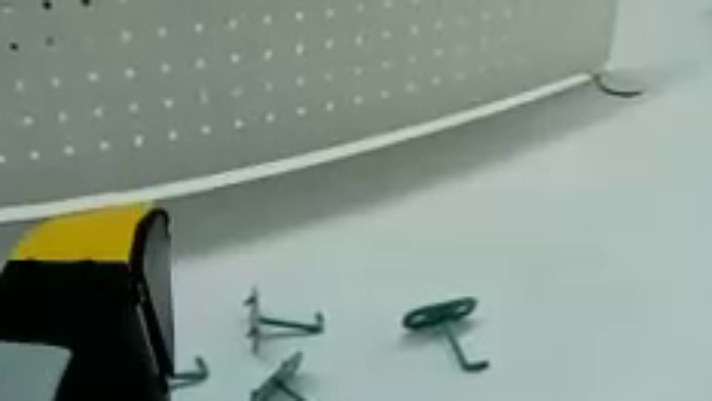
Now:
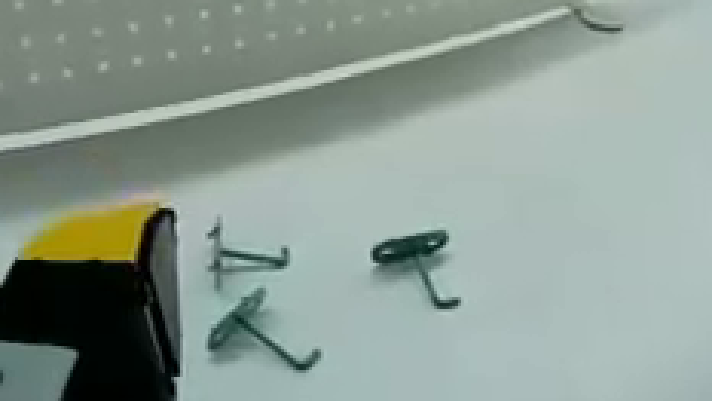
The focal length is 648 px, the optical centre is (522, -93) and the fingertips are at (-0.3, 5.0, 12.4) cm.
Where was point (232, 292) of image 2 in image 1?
[270, 357]
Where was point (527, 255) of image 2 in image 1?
[551, 321]
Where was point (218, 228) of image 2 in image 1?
[254, 296]
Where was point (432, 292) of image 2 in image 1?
[461, 356]
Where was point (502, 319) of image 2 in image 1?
[527, 380]
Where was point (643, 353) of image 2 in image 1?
out of view
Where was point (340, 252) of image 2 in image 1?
[373, 319]
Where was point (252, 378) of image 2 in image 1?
out of view
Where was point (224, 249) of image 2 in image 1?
[261, 317]
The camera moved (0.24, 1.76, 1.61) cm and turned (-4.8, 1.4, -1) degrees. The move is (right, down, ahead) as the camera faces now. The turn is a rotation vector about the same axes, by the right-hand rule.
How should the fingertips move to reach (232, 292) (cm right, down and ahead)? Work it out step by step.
Match in image 1: (270, 357)
Lens distortion: too large to triangulate
Depth by eye ≈ 26.2 cm
Right of the camera ≈ -14.7 cm
Down from the camera ≈ 19.5 cm
From the fingertips = (right, down, depth) - fingertips = (-14.7, 19.5, 26.2) - (-0.3, 5.0, 12.4) = (-14.4, 14.5, 13.8) cm
Between the fingers? no
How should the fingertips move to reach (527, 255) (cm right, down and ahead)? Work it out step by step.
Match in image 1: (551, 321)
Lens distortion: too large to triangulate
Depth by eye ≈ 32.9 cm
Right of the camera ≈ 0.2 cm
Down from the camera ≈ 19.7 cm
From the fingertips = (right, down, depth) - fingertips = (0.2, 19.7, 32.9) - (-0.3, 5.0, 12.4) = (0.5, 14.7, 20.5) cm
Between the fingers? no
